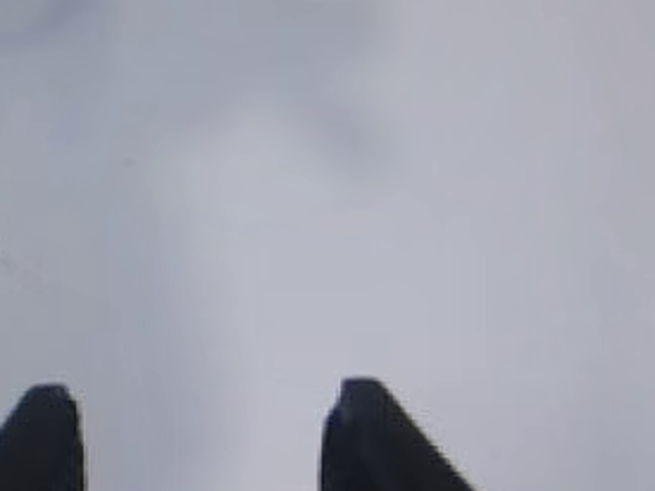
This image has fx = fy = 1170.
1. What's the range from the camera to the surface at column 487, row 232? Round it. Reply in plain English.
Looking through the camera, the surface at column 487, row 232 is about 35 cm away.
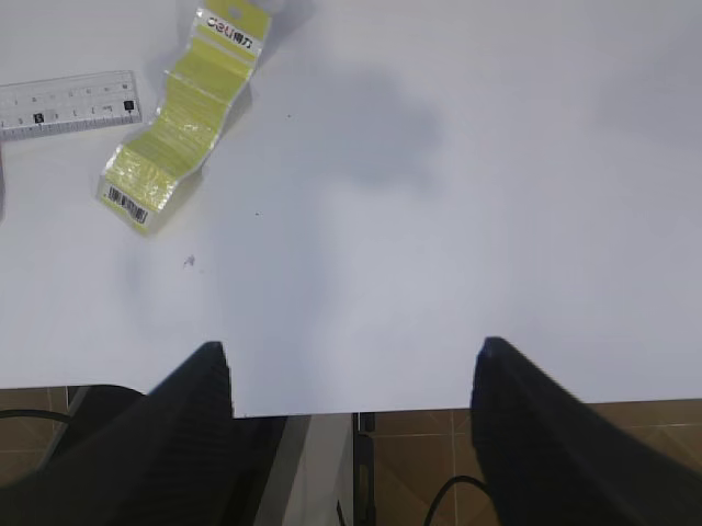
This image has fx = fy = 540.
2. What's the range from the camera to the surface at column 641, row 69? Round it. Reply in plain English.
Looking through the camera, the surface at column 641, row 69 is about 30 cm away.
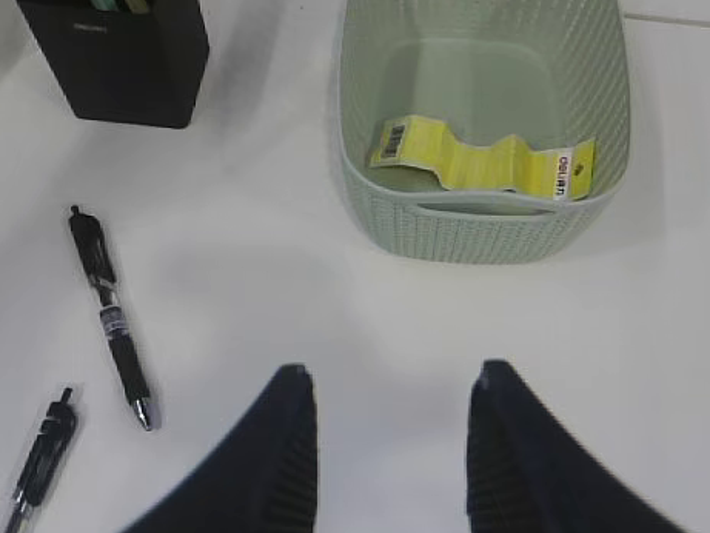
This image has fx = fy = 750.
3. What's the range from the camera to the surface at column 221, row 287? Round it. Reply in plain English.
Looking through the camera, the surface at column 221, row 287 is about 44 cm away.
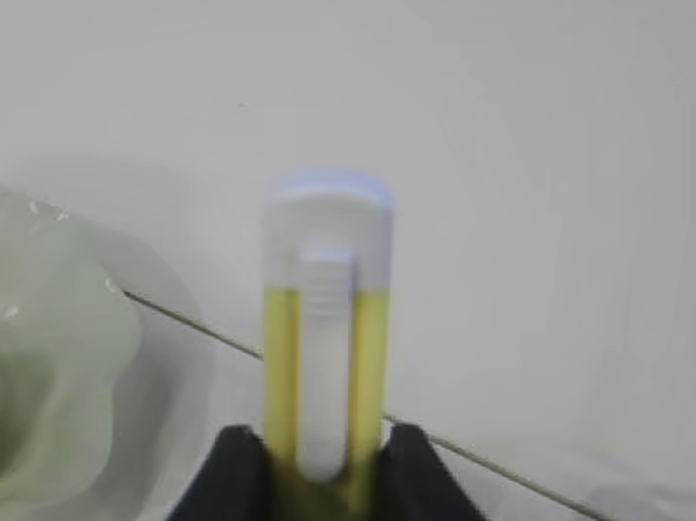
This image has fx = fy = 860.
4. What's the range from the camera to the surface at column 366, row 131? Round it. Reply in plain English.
Looking through the camera, the surface at column 366, row 131 is about 60 cm away.
